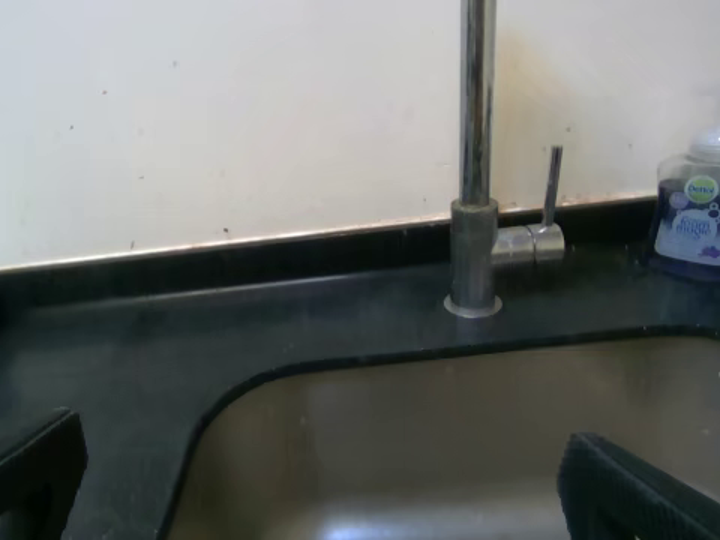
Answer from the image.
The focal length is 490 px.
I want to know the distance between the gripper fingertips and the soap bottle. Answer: 17.2 in
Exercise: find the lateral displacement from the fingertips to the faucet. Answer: right by 4.7 in
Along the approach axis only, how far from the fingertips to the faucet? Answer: 10.7 in
